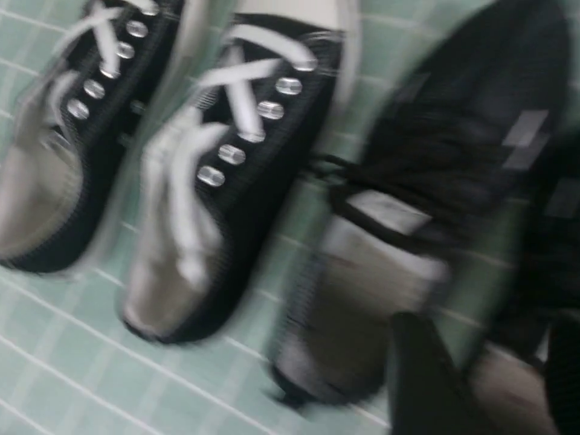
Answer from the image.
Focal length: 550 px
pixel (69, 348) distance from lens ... 409 mm
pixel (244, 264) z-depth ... 319 mm
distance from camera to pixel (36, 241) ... 342 mm
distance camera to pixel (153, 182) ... 319 mm
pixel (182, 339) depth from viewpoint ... 315 mm
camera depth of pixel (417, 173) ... 285 mm
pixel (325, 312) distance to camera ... 273 mm
